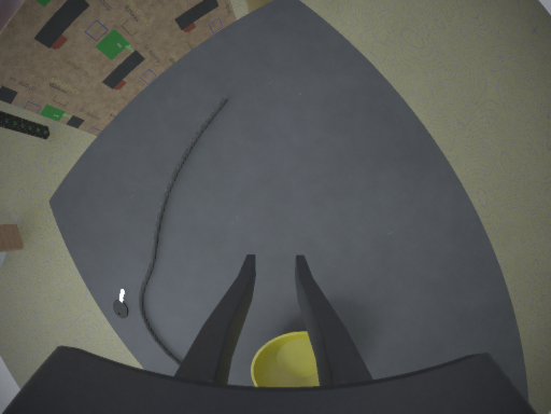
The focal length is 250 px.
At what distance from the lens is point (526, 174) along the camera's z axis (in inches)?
41.46

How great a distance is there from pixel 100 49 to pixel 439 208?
70.0 cm

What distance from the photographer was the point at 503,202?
107.3cm

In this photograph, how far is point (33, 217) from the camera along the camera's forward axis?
4.322 ft

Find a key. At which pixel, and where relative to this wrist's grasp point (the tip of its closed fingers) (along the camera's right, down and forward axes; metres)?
(121, 306), offset (-0.220, 0.103, 0.126)

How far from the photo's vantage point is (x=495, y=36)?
1.063 metres

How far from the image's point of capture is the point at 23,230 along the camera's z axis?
1333 millimetres

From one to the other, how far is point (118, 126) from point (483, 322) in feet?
2.004

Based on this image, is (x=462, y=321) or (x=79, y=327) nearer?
(x=462, y=321)

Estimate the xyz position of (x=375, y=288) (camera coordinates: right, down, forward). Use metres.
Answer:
(0.117, 0.095, 0.263)

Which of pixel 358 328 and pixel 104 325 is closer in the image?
pixel 358 328

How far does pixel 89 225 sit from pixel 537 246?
7.564ft

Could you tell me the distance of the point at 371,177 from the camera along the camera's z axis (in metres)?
0.265

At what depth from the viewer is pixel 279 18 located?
0.902ft

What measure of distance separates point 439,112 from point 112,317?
160.0cm

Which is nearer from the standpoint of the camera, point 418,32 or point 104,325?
point 418,32

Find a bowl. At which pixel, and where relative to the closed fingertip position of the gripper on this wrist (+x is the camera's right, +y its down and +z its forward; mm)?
(285, 362), offset (13, 155, 108)

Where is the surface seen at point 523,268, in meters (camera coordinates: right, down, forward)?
(1.718, 0.429, 1.047)

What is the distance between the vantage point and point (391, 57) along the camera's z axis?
3.730 ft
